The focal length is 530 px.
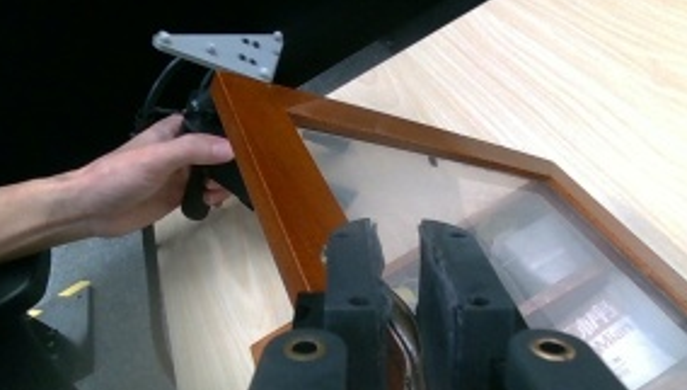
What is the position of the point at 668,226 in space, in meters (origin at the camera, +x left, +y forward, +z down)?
(-0.192, 0.305, 0.019)

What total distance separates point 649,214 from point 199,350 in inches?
12.44

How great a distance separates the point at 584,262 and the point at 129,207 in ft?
0.98

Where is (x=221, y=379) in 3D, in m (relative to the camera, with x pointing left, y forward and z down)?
(0.084, 0.356, 0.127)

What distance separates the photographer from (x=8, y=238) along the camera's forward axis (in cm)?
37.6

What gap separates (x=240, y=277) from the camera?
413mm

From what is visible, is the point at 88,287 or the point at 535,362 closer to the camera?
the point at 535,362

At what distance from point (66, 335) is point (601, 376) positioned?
171.3 cm

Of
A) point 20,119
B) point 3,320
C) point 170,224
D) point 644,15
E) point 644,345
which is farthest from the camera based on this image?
point 20,119

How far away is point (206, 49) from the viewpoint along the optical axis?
0.35 meters

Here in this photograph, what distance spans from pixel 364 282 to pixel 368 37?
778mm

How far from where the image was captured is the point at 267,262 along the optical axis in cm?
41.1

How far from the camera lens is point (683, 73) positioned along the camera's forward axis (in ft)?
1.23

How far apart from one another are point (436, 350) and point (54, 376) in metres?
0.46

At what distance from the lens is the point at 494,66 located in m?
0.46

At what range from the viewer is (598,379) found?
0.06 metres

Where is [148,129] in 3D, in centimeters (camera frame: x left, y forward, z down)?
(14.1, 38.8, -4.7)

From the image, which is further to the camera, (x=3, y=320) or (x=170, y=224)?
(x=170, y=224)

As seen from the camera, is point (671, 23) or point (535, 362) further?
point (671, 23)

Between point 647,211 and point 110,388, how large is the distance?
1.35 meters

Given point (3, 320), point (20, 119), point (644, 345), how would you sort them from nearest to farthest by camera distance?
point (644, 345)
point (3, 320)
point (20, 119)

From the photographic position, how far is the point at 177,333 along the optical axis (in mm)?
401

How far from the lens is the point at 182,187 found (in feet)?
1.31
